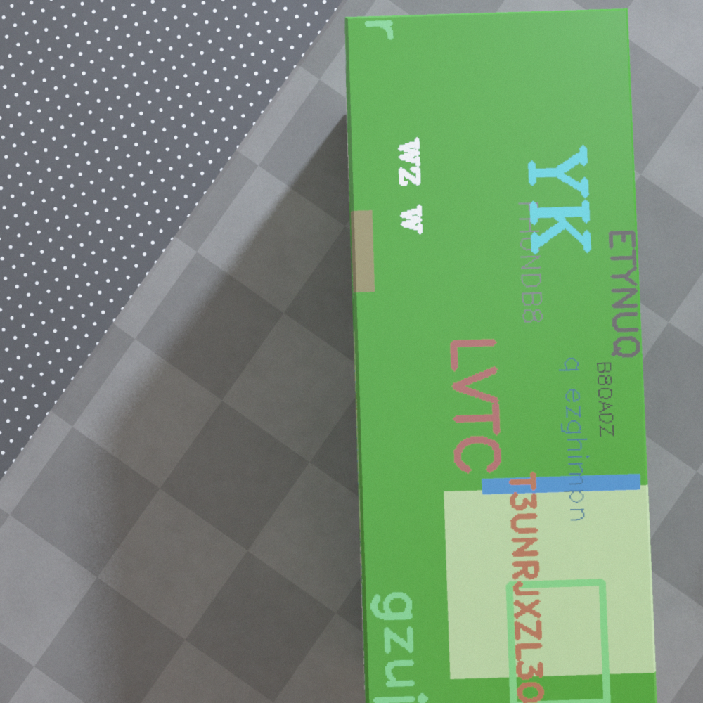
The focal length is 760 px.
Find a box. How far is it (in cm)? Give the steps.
Location: (498, 359)
Edge pixels: (354, 364), (642, 355)
Size in the image = √((642 - 354)² + (364 - 355)²) = 288 px
Physical size ≈ 7.1 cm
Depth = focal length × physical size / size in the image = 760 × 7.1 / 288 = 18.7 cm
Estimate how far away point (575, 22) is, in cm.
19.1
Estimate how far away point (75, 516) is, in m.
0.256
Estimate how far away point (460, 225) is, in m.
0.189
